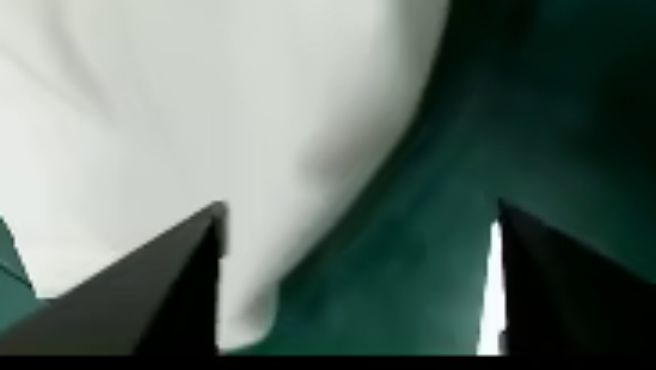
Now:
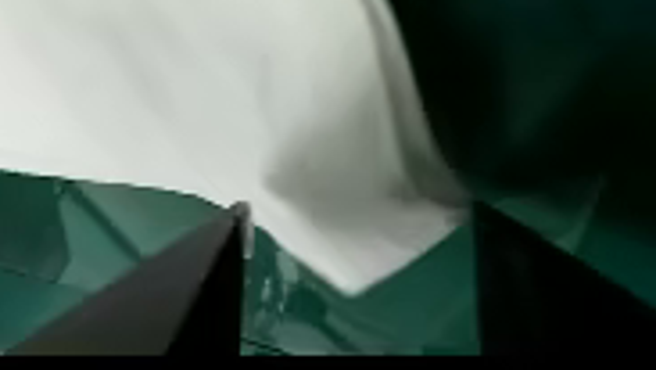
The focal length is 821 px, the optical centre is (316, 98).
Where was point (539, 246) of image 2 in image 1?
on the gripper
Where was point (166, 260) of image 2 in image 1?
on the gripper
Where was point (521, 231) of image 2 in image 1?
on the gripper
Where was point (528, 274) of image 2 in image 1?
on the gripper
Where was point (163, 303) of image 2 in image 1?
on the gripper
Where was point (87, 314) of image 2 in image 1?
on the gripper
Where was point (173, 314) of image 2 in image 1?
on the gripper
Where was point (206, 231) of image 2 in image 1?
on the gripper
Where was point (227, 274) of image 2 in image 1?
on the gripper
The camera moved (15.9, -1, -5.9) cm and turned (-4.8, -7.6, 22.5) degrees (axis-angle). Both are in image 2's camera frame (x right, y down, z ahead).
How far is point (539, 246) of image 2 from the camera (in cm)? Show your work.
Same point in image 1: it moves with the camera, so can't triangulate
Depth by eye ≈ 13.9 cm
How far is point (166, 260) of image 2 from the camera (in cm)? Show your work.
Same point in image 1: it moves with the camera, so can't triangulate
Depth by eye ≈ 13.7 cm
